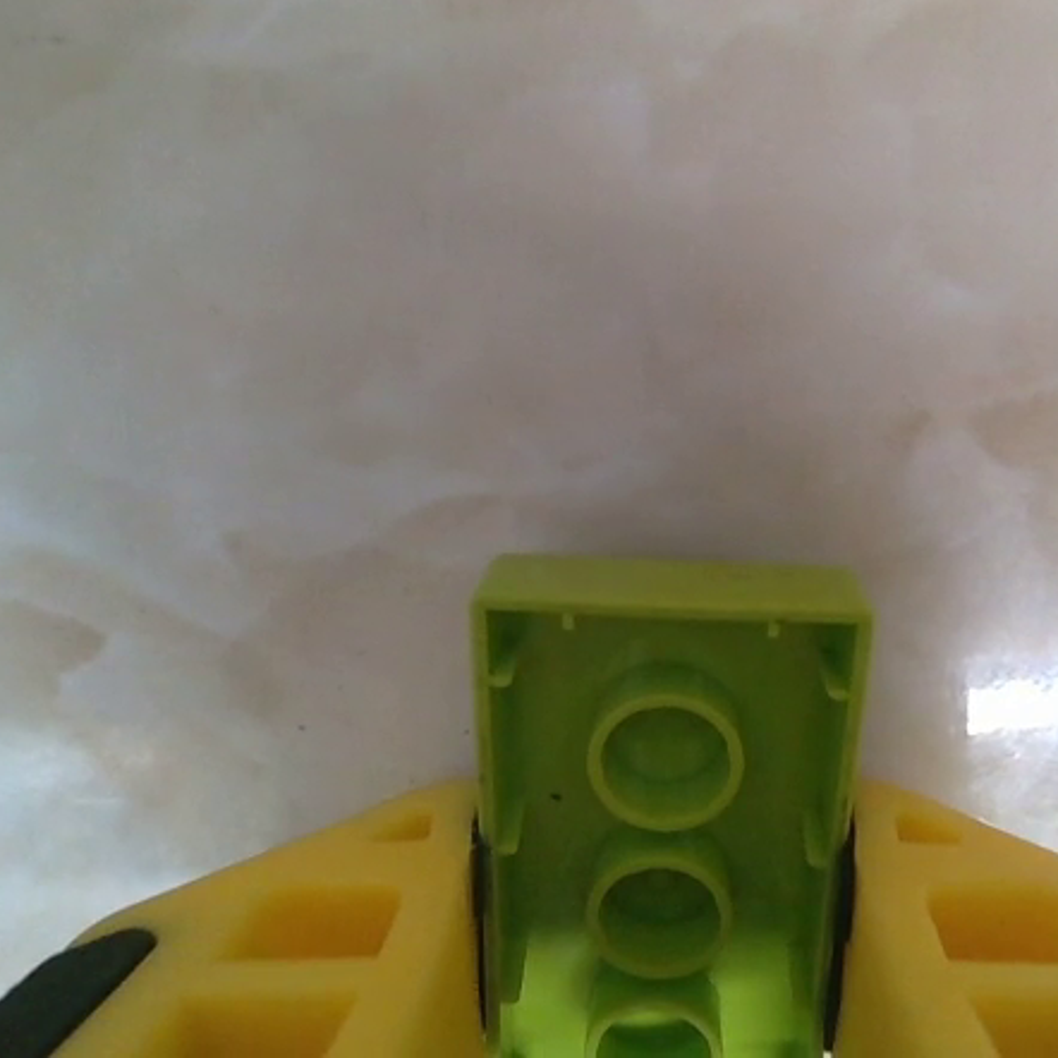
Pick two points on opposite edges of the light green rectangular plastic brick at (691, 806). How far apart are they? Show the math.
True size: about 3.0 cm
Endpoints: (482, 806), (850, 806)
Size in pixels = 850 - 482 = 368 px
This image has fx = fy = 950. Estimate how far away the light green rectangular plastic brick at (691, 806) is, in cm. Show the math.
Depth = focal length * true size / size in pixels = 950 * 3.0 / 368 = 7.7 cm
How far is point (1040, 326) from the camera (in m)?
0.082
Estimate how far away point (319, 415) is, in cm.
8.5
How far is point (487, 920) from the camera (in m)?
0.065
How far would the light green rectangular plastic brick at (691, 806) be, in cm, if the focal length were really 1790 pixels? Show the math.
Depth = focal length * true size / size in pixels = 1790 * 3.0 / 368 = 14.6 cm
